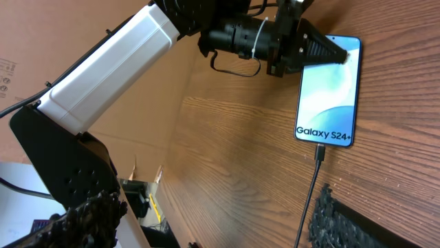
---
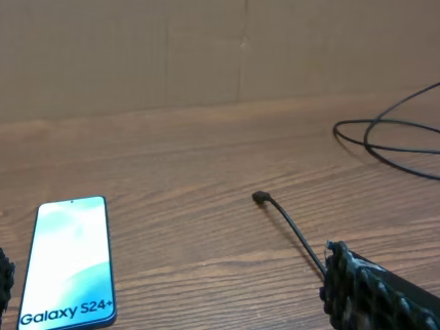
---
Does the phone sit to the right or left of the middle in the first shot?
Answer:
Right.
